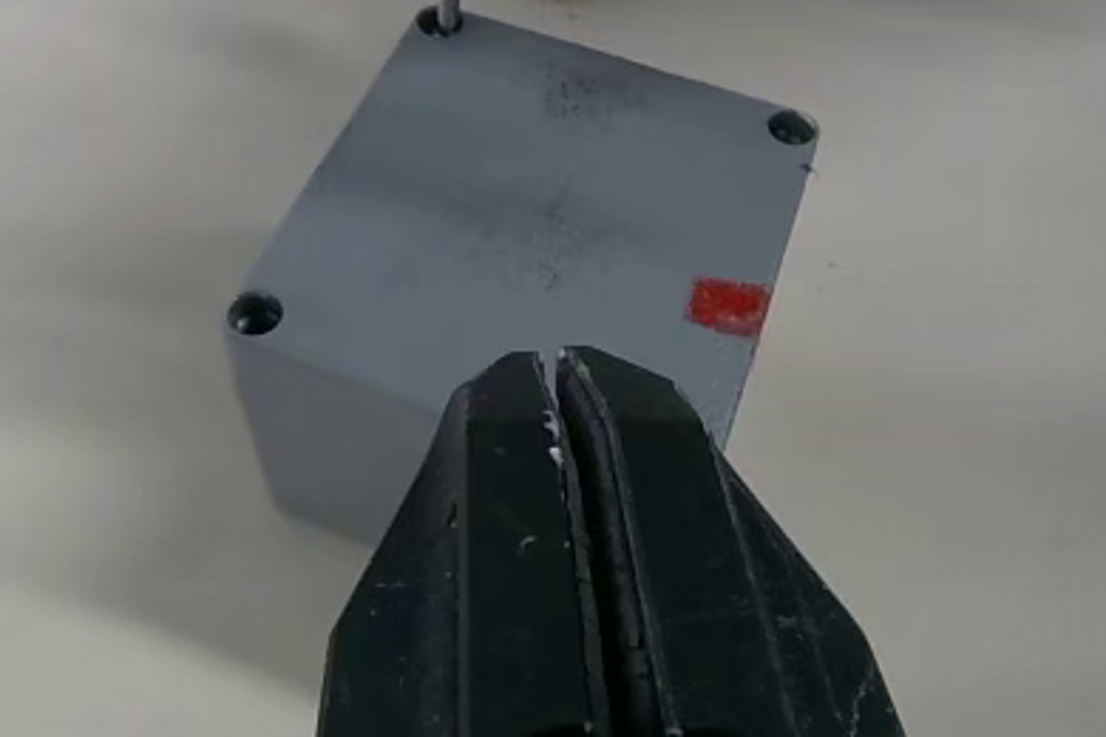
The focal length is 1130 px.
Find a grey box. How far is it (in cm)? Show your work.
Location: (528, 188)
Endpoints: (277, 233), (744, 375)
Apparent size = sqrt((744 - 277)**2 + (375 - 233)**2) = 488 px
Actual size ~ 7.2 cm
Distance = focal length * actual size / apparent size = 1130 * 7.2 / 488 = 16.7 cm
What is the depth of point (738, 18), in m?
0.29
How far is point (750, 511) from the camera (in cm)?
7.1
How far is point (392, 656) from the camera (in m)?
0.06
